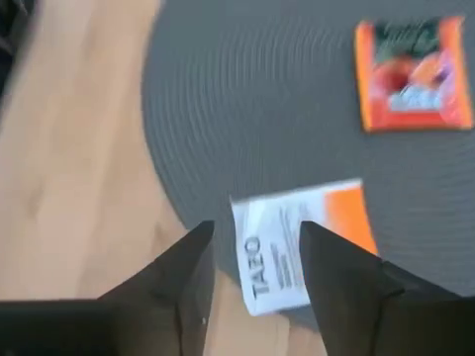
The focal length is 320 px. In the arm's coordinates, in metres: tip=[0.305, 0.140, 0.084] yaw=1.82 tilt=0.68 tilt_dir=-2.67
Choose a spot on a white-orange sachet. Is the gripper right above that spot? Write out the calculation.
White-orange sachet: pixel (277, 244)
Where the gripper would land: (273, 253)
Gap right in the picture ≈ 0.002 m
Gap up in the picture ≈ 0.006 m
Picture right, in the arm's axes = (cos(yaw), sin(yaw)) = (cos(1.82), sin(1.82)) = (-0.247, 0.969)
Picture up, in the arm's axes = (-sin(yaw), cos(yaw)) = (-0.969, -0.247)
Move = gap right × picture right + gap up × picture up = 0.002 × (-0.247, 0.969) + 0.006 × (-0.969, -0.247) = (-0.006, 0.000) m
New position = tip + move = (0.305, 0.140) + (-0.006, 0.000) = (0.299, 0.140) m
Distance to move = √((-0.006)² + 0.000²) = 0.006 m
Lined up (within 0.02 m)? 0.006 < 0.02, so yes
